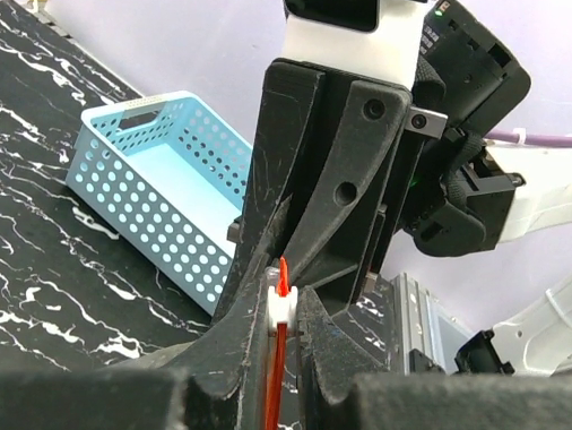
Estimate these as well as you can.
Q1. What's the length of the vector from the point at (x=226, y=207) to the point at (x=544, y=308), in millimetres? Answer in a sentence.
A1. As the crow flies, the point at (x=226, y=207) to the point at (x=544, y=308) is 400 millimetres.

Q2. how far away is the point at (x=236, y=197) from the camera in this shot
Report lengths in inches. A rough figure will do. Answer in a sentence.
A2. Along the camera's viewing axis, the point at (x=236, y=197) is 24 inches out.

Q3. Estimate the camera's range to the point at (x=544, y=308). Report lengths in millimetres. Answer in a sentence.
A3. Along the camera's viewing axis, the point at (x=544, y=308) is 464 millimetres out.

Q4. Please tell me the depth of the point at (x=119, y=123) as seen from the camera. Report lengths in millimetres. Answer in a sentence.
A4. Along the camera's viewing axis, the point at (x=119, y=123) is 476 millimetres out.

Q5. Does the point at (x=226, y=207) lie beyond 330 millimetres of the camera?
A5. yep

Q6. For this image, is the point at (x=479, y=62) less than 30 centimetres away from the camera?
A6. yep

